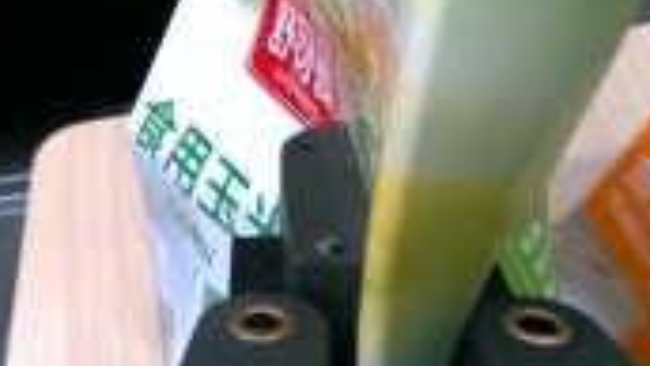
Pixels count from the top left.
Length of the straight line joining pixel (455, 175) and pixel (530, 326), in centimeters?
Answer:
1.8 cm
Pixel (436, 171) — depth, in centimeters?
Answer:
6.7 cm
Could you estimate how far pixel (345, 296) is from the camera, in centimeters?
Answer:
8.2 cm
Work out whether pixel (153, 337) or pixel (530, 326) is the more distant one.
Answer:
pixel (153, 337)
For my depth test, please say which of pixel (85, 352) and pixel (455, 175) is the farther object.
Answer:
pixel (85, 352)
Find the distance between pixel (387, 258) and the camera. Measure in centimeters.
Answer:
7.1 cm
